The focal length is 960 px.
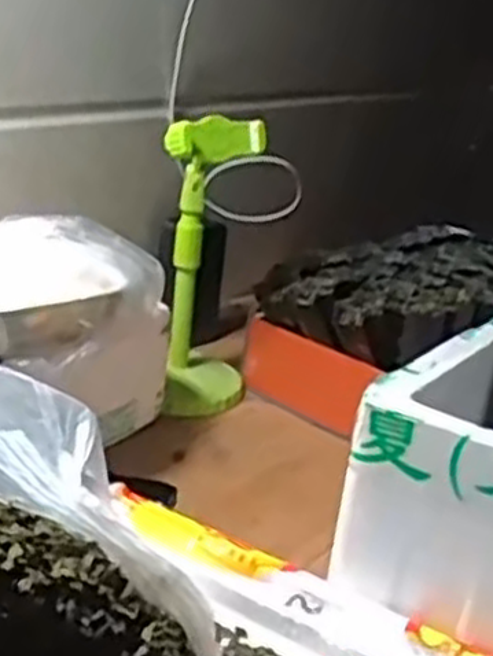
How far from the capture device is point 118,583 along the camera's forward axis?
17.22 inches

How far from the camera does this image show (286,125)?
1529 millimetres

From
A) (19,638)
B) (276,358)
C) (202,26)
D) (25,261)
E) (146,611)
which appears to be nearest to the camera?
(19,638)

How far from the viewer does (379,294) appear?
0.852 meters

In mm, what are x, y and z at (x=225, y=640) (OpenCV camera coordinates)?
(-12, 180, 545)

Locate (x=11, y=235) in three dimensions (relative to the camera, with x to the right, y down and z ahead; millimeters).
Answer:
(-177, -70, 716)

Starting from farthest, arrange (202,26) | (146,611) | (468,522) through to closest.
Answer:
(202,26)
(468,522)
(146,611)

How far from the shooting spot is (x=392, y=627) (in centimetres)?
52.9

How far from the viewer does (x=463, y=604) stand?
0.520 metres

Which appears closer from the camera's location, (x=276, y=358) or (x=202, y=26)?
(x=276, y=358)

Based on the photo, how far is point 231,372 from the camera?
939 millimetres

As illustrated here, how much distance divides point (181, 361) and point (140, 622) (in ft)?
1.621

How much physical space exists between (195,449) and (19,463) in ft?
1.210

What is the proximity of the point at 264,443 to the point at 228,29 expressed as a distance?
834mm

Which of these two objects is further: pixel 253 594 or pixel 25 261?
pixel 25 261

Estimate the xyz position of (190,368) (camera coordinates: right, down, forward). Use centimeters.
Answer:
(-5.4, 3.9, 91.7)

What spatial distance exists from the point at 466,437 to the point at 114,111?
22.16 inches

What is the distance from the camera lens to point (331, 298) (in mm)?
841

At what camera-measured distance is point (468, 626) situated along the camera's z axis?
51.9 centimetres

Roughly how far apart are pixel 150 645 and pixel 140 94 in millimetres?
644

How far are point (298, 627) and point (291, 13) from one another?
1.036 m

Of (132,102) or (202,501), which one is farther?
(132,102)

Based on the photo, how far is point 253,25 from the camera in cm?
144.7
